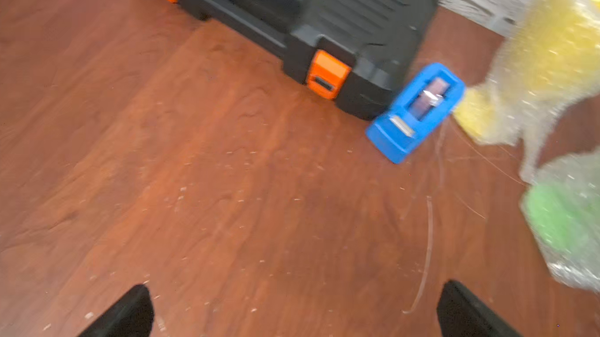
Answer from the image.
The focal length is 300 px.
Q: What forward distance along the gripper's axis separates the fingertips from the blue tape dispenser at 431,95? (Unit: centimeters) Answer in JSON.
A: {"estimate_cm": 24.3}
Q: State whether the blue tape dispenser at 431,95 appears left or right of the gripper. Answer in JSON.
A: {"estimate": "right"}
